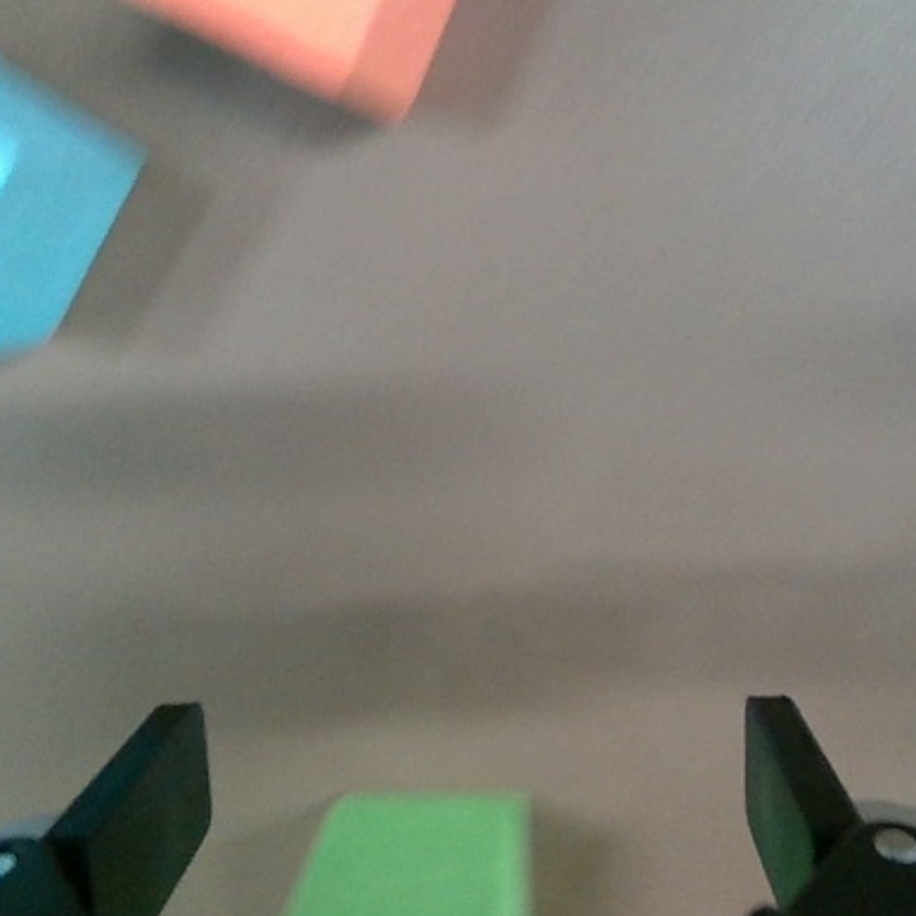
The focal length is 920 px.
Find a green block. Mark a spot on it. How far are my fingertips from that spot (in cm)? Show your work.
Where the fingertips would meet: pixel (479, 711), depth ≈ 16.4 cm
Green block: pixel (417, 865), depth ≈ 25.4 cm
Ahead = object depth − fingertip depth = 25.4 − 16.4 = 9.0 cm
Right of the fingertips ≈ -2.3 cm
Down from the fingertips ≈ 7.6 cm
Distance = √(ahead² + right² + down²) = √(9.0² + (-2.3)² + 7.6²) = 12.0 cm
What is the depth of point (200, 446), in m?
0.283
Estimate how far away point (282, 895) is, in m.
0.307
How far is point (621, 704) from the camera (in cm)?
28.3
